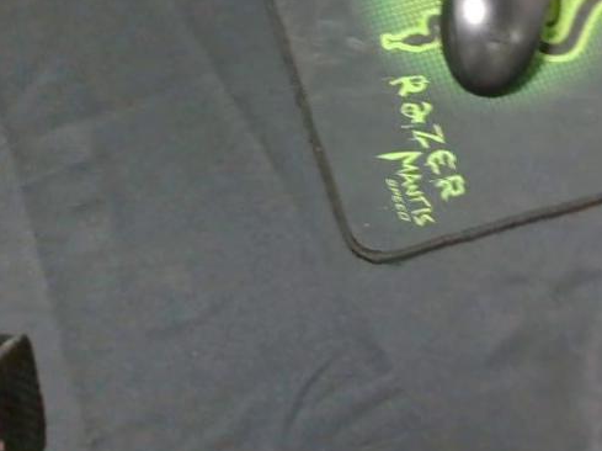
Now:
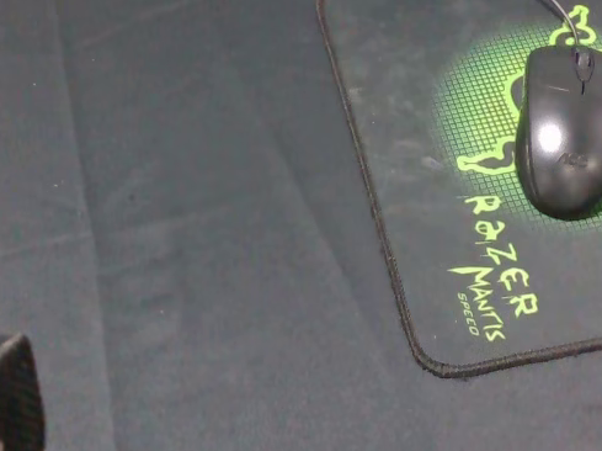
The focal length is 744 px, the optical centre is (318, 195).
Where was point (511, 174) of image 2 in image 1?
[436, 51]
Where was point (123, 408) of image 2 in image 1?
[66, 318]
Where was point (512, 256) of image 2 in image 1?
[439, 138]
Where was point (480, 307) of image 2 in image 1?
[409, 192]
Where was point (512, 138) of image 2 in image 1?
[437, 11]
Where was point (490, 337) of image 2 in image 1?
[420, 221]
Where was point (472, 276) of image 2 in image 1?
[400, 161]
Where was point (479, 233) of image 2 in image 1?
[405, 116]
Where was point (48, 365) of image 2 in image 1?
out of view
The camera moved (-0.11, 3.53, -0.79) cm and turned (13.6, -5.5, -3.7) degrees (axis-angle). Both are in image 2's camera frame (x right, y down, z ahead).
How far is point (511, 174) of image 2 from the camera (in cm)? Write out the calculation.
In image 1: (436, 51)
Lens distortion: small
With the camera's turn undone = (436, 51) rotated by (-13.6, 5.5, 3.7) degrees = (512, 239)
Shift in y = 239 - 174 = 65 px
Pixels from centre = 239 - 195 = 44 px
Depth = (focal length × move down - pixels from centre × move ahead) / shift = (744 × 3.53 - 44 × (-0.79)) / 65 = (2626.32 - (-34.76)) / 65 = 2661.08 / 65 = 40.9 cm
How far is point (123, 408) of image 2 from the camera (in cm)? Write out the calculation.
In image 1: (66, 318)
Lens distortion: small
With the camera's turn undone = (66, 318) rotated by (-13.6, 5.5, 3.7) degrees = (116, 489)
Shift in y = 489 - 408 = 81 px
Pixels from centre = 489 - 195 = 294 px
Depth = (focal length × move down - pixels from centre × move ahead) / shift = (744 × 3.53 - 294 × (-0.79)) / 81 = (2626.32 - (-232.26)) / 81 = 2858.58 / 81 = 35.3 cm
